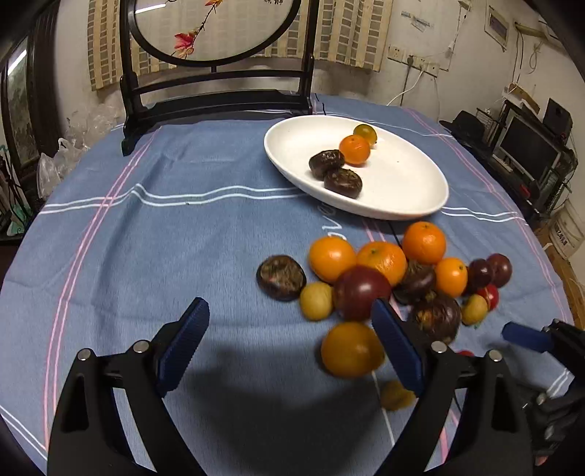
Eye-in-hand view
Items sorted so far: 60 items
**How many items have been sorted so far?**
So far, 60 items have been sorted.

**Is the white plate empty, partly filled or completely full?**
Partly filled

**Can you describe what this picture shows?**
A black gripper reaches over a table with a blue striped cloth, where a cluster of small round fruits lies near a white plate holding a few more, with a round framed screen behind.

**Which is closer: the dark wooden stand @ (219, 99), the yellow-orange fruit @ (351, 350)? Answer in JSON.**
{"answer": "yellow-orange fruit"}

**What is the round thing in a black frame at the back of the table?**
It is a decorative screen with a red and green design on a see-through panel.

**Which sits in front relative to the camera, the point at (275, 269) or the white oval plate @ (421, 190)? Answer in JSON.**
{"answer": "point at (275, 269)"}

